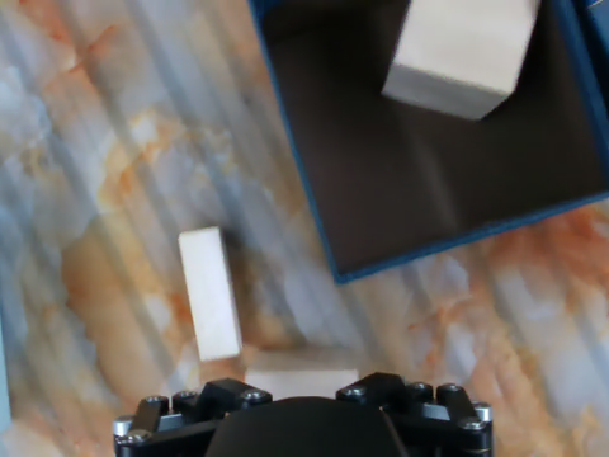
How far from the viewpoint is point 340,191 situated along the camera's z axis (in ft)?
1.14

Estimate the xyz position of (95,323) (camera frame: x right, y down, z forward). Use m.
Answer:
(-0.129, 0.059, 0.356)

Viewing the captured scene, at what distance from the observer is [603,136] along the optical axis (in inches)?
10.89

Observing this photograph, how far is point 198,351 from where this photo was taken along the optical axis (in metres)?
0.35

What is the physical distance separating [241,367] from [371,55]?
205 mm

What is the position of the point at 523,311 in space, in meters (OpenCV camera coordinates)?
(0.133, 0.050, 0.346)

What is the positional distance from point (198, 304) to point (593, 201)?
218mm

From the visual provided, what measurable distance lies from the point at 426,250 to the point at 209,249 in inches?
5.04

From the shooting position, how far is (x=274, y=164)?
1.155 ft

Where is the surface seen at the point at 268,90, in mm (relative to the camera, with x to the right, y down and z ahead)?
(-22, -84, 351)

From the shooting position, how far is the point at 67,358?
1.172ft

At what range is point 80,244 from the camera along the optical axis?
0.36 m

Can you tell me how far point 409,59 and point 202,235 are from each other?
151mm

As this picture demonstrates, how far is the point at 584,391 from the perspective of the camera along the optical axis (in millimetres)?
345

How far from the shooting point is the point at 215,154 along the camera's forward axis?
0.35 meters

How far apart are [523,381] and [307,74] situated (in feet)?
0.74

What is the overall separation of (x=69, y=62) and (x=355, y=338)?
24.4 cm

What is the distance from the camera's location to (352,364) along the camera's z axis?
1.136 ft
